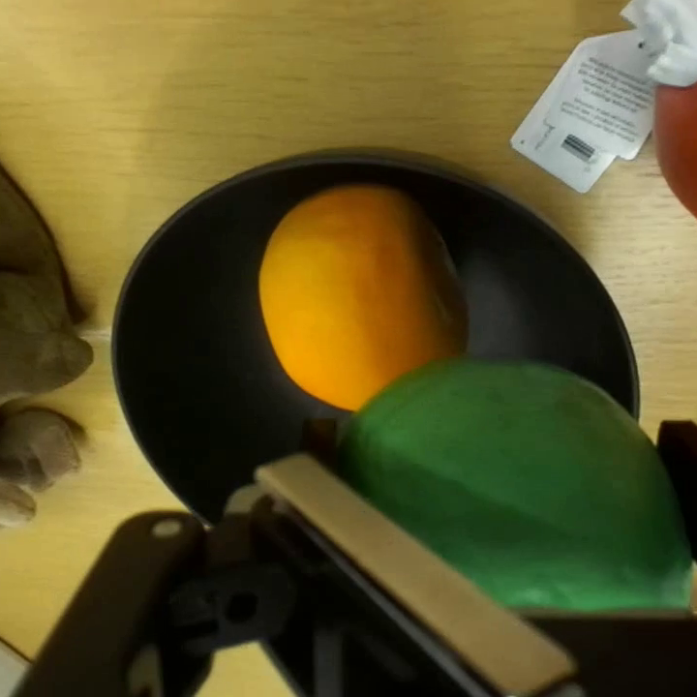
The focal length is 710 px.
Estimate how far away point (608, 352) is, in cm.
21.5
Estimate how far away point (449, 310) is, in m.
0.210
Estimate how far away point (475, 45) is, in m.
0.228
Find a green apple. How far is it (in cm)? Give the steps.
Location: (520, 494)
Endpoints: (402, 380), (690, 605)
Span in pixels = √((690 - 402)² + (605 - 380)²) = 365 px
Real span ≈ 6.6 cm
Distance from the camera = focal length · real span / span in pixels = 710 · 6.6 / 365 = 12.8 cm
